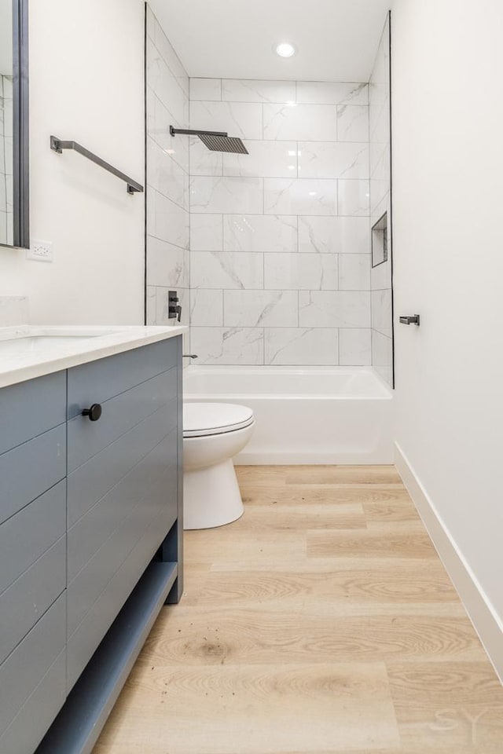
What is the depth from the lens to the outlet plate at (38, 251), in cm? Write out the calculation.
Edges: (27, 251), (53, 251)
Actual size parallel to the image plane ≈ 8.5 cm
Size in the image = 53 - 27 = 26 px
Focal length ≈ 490 px
Distance = focal length × actual size / size in the image = 490 × 8.5 / 26 = 160.2 cm
